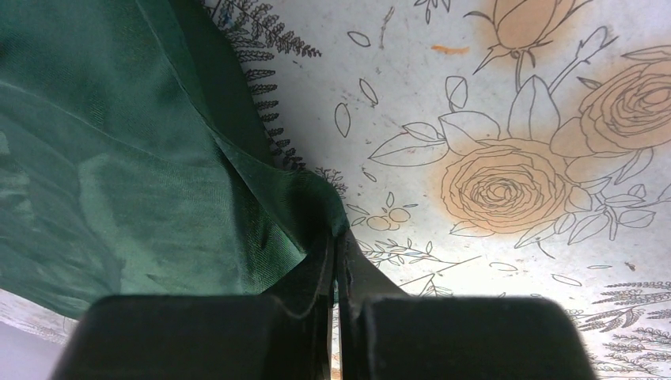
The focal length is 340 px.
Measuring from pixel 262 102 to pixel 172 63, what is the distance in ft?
0.092

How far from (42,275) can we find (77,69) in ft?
0.922

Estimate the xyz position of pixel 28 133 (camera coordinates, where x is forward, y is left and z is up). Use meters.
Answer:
(0.154, 0.141, 0.028)

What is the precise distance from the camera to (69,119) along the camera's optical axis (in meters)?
0.140

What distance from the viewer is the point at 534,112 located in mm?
91

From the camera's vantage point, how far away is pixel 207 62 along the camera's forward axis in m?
0.100

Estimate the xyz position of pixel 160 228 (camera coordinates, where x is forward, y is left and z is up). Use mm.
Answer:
(185, 97, -19)

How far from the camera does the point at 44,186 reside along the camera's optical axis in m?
0.185

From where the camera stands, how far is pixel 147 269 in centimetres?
23.0

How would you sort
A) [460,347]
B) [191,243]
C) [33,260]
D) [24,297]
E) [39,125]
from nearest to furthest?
[460,347] < [39,125] < [191,243] < [33,260] < [24,297]

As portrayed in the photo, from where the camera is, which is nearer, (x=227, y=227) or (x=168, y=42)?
(x=168, y=42)

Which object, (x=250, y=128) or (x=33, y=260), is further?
(x=33, y=260)

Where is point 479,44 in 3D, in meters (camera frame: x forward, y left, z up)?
(0.083, -0.034, 0.036)

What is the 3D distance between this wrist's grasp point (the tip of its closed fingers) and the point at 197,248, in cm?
8.9

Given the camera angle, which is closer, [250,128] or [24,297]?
[250,128]

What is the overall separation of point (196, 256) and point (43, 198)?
0.096 meters

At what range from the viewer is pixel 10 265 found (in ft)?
1.014

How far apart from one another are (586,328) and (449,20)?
0.157m

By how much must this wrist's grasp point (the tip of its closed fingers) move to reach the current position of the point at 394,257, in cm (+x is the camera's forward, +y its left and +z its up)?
(0.5, -2.6, -1.0)

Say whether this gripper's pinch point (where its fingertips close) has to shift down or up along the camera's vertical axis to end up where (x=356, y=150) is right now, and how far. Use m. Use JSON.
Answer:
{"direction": "up", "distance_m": 0.033}

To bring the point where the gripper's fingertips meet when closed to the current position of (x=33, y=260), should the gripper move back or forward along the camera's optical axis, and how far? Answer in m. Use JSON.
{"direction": "forward", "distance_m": 0.132}

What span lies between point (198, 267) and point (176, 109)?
118 millimetres

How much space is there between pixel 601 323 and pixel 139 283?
28.6 cm

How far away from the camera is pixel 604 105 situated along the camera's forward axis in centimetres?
8.5

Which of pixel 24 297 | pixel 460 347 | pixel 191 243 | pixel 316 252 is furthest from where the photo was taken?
pixel 24 297

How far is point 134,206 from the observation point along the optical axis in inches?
6.93

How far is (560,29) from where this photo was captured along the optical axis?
0.076 m
